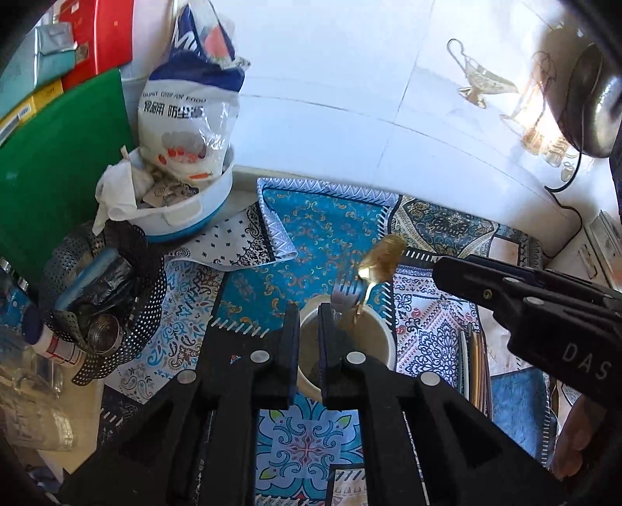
(1) Depth comparison between the black perforated basket near [151, 308] and the surface at [456, 115]: which is farther?
Solution: the surface at [456, 115]
(2) From the camera's point of view, which is nearer: the silver fork near [344, 290] or the surface at [481, 402]?
Solution: the silver fork near [344, 290]
(3) Please tell me whether the white-and-blue bowl near [194, 217] or the gold spoon near [383, 256] is farther from the camera.
Solution: the white-and-blue bowl
(4) Which object, the white cup near [384, 343] or the tiled wall near [350, 78], has more distance to the camera?
Solution: the tiled wall
